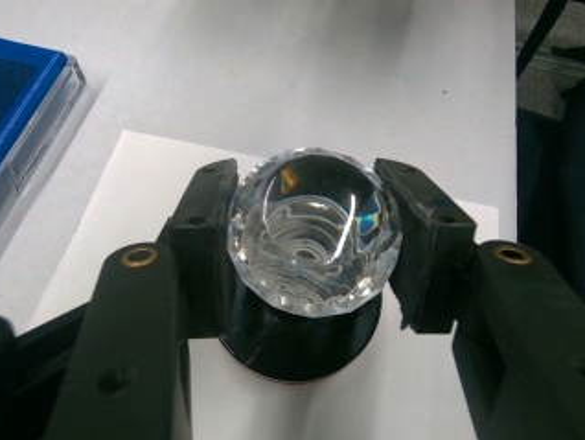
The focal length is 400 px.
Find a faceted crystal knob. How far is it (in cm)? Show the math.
Pixel: (313, 225)
Edges: (314, 150), (314, 315)
Size in the image = 315 - 150 = 165 px
True size ≈ 3.9 cm
Depth = focal length · true size / size in the image = 400 · 3.9 / 165 = 9.5 cm
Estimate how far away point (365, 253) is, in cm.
8.8
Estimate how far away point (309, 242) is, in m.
0.089
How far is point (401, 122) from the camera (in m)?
0.168
